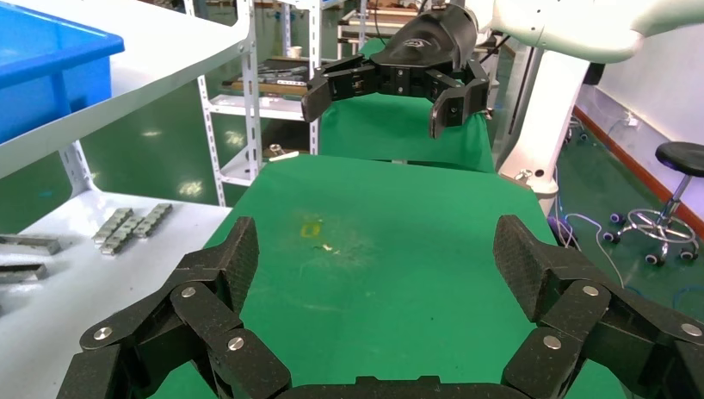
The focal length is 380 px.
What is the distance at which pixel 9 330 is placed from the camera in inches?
24.71

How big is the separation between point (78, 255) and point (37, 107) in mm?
598

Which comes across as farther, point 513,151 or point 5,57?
point 513,151

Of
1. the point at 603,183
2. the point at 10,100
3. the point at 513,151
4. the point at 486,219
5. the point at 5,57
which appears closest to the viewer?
the point at 10,100

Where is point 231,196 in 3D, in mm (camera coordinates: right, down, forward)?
(-789, -16, 2448)

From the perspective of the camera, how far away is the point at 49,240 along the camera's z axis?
0.791 metres

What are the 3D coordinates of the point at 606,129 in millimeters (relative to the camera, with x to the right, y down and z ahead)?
(2602, -714, 3832)

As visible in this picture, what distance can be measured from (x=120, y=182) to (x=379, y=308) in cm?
268.3

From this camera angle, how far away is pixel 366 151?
1.526m

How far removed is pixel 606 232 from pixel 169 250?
106.56 inches

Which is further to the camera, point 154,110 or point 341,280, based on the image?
point 154,110

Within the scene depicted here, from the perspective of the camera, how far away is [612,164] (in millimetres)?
3439

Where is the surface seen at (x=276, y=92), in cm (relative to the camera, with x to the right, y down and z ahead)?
(-35.1, -49.5, 173.9)

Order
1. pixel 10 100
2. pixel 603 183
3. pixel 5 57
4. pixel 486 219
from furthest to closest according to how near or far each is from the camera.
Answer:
pixel 603 183, pixel 486 219, pixel 5 57, pixel 10 100

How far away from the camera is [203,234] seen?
0.869 m

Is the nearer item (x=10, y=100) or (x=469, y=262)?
(x=10, y=100)

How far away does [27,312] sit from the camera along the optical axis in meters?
0.658

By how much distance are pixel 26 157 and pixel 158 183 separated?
2.581m

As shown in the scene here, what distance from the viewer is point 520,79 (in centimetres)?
205.2

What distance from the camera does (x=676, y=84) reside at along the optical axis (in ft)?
9.735

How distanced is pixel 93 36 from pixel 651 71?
4.187 meters

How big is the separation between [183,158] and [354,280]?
2.756 m

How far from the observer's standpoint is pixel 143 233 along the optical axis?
2.754ft
